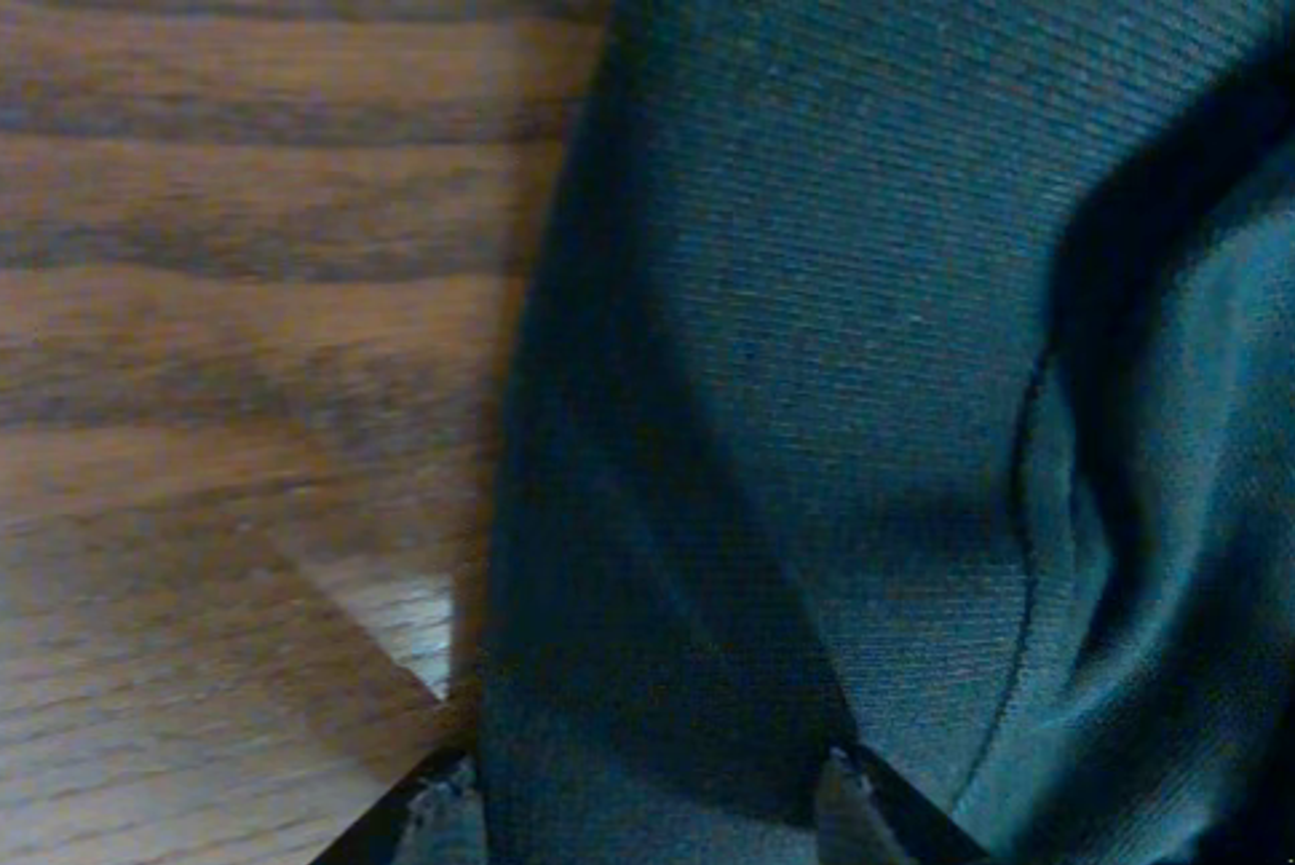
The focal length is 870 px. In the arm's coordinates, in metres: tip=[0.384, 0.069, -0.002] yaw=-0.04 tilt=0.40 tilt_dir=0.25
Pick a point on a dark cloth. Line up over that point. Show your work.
Dark cloth: pixel (1012, 263)
Going straight down, the gripper lands at: (642, 785)
Offset right in the image ≈ 0.040 m
Offset up in the image ≈ 0.056 m
Image right, in the arm's axes = (cos(yaw), sin(yaw)) = (cos(-0.04), sin(-0.04)) = (0.999, -0.040)
Image up, in the arm's axes = (-sin(yaw), cos(yaw)) = (0.040, 0.999)
Move = offset right × image right + offset up × image up = 0.040 × (0.999, -0.040) + 0.056 × (0.040, 0.999) = (0.042, 0.054) m
New position = tip + move = (0.384, 0.069) + (0.042, 0.054) = (0.426, 0.123) m
Length of the move = √(0.042² + 0.054²) = 0.068 m
Lined up before moving (within 0.02 m)? 0.068 ≥ 0.02, so no
